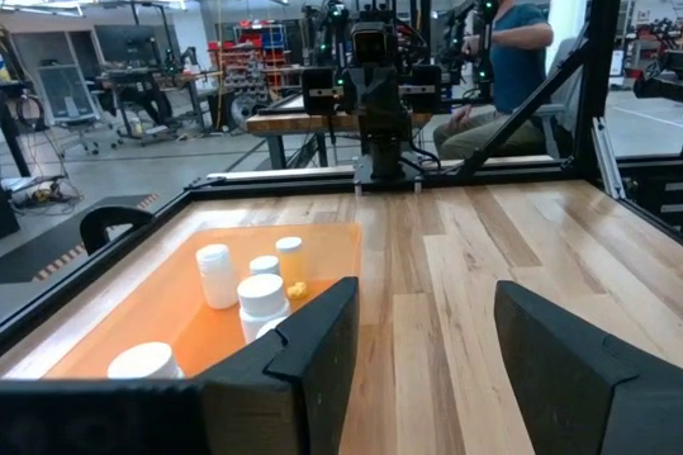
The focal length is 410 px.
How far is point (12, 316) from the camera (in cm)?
41.6
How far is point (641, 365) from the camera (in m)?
0.063
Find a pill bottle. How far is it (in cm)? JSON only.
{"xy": [146, 361], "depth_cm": 25.3}
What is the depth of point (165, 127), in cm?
455.0
